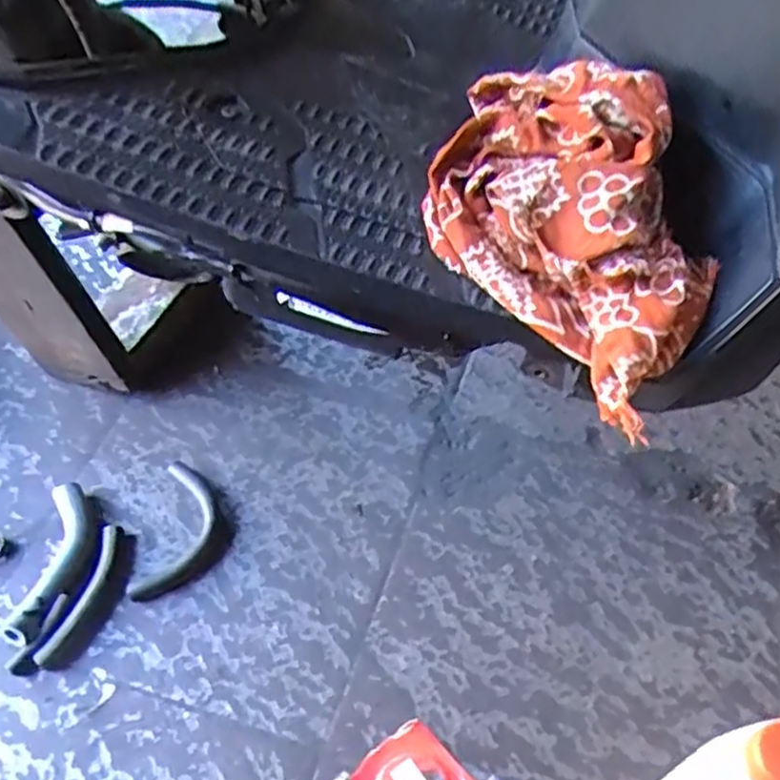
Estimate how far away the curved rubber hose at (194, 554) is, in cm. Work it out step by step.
Opposite edges: (190, 467), (145, 601)
Physical size ≈ 11.9 cm
Size in the image = √((190 − 145)² + (601 − 467)²) = 141 px
Focal length ≈ 750 px
Distance = focal length × physical size / size in the image = 750 × 11.9 / 141 = 63.3 cm
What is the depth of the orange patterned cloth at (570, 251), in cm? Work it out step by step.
Opposite edges: (632, 71), (632, 444)
Physical size ≈ 19.0 cm
Size in the image = 444 − 71 = 373 px
Distance = focal length × physical size / size in the image = 750 × 19.0 / 373 = 38.2 cm
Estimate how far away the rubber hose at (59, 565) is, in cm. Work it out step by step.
Opposite edges: (80, 486), (21, 646)
Physical size ≈ 13.8 cm
Size in the image = √((80 − 21)² + (646 − 486)²) = 171 px
Distance = focal length × physical size / size in the image = 750 × 13.8 / 171 = 60.5 cm
